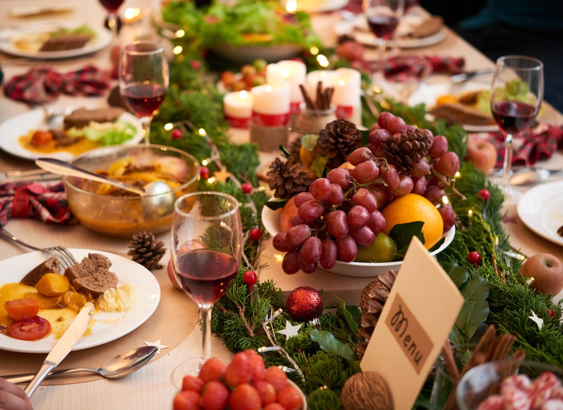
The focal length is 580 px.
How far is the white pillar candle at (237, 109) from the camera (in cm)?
177.0
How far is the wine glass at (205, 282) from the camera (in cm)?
74.3
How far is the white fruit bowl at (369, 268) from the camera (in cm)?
102.0
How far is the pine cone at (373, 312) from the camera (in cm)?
80.5
